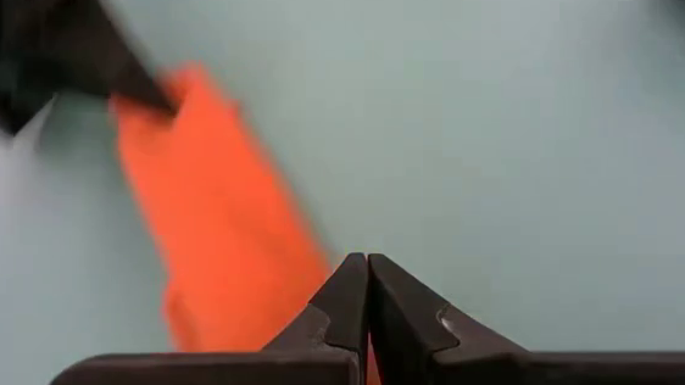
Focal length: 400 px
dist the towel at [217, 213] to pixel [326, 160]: 68 mm
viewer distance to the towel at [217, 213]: 219 mm
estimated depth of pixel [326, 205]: 205 mm
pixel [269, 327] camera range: 182 mm
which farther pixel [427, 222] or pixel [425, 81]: pixel [425, 81]
